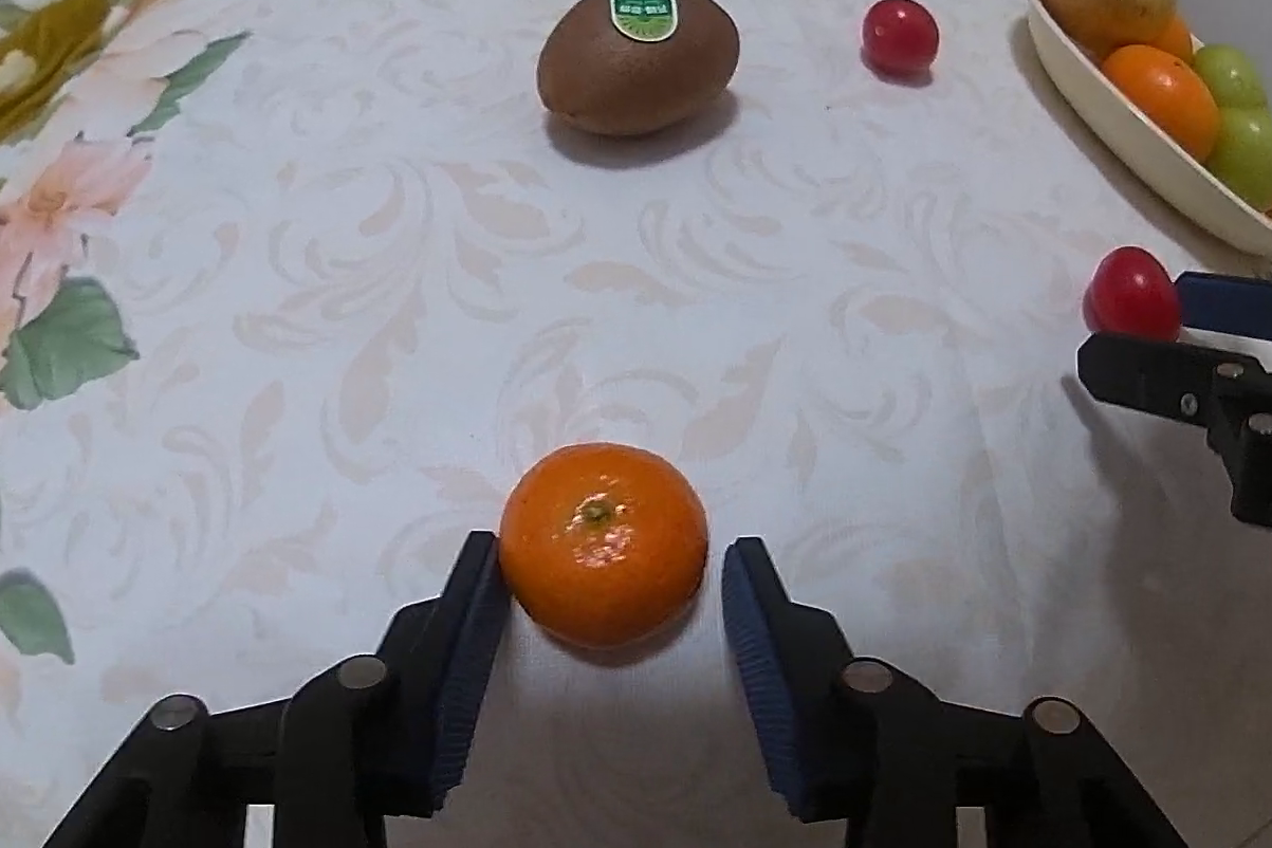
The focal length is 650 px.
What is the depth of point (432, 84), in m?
0.199
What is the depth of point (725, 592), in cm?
11.7
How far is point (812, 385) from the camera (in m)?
0.148
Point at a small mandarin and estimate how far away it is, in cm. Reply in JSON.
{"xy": [604, 559], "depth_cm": 10.0}
